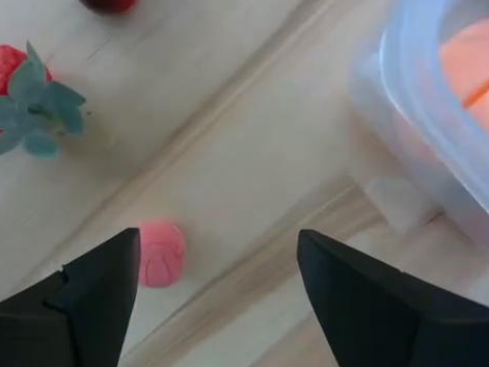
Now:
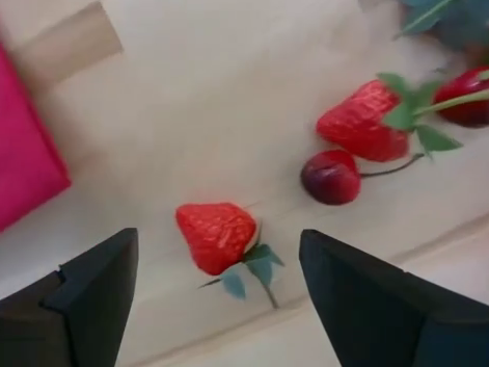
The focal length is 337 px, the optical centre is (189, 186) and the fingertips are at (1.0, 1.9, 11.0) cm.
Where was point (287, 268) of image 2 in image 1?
[97, 117]
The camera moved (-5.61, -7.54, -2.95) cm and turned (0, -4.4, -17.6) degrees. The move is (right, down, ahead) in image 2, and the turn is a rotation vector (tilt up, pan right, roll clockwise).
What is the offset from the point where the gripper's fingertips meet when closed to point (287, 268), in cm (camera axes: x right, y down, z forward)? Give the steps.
Same point in image 1: (97, 117)
Lens distortion: small
Corrected for the turn = (97, 117) rotated by (0, 4.4, 17.6) degrees = (148, 98)
Disparity in y = 98 - 268 = -170 px
Pixels from centre = 98 - 186 = -88 px
Depth = (focal length * move down - pixels from centre * move ahead) / disparity = (337 * (-7.54) - (-88) * (-2.95)) / (-170) = (-2540.98 - 259.6) / (-170) = -2800.58 / (-170) = 16.5 cm
Right of the camera = (x - centre x) * depth / focal length = (287 - 189) * 16.5 / 337 = 4.8 cm
Down from the camera = (y - centre y) * depth / focal length = (268 - 186) * 16.5 / 337 = 4.0 cm
From the fingertips = (right, down, depth) - fingertips = (4.8, 4.0, 16.5) - (1.0, 1.9, 11.0) = (3.8, 2.1, 5.5) cm
Is that point where the fingertips would close? no
